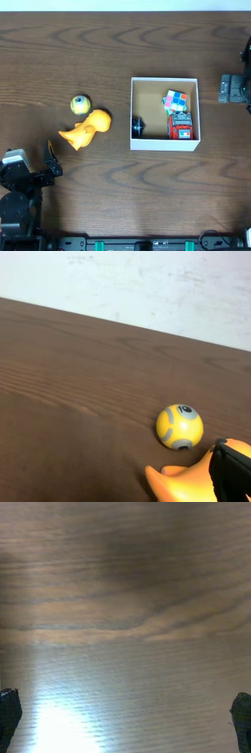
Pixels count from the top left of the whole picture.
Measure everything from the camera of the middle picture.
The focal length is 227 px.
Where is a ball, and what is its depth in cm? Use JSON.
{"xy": [180, 426], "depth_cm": 27.2}
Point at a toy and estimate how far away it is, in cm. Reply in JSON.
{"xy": [192, 477], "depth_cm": 21.0}
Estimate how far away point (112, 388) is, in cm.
38.8
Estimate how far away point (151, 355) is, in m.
0.497
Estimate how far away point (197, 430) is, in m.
0.275
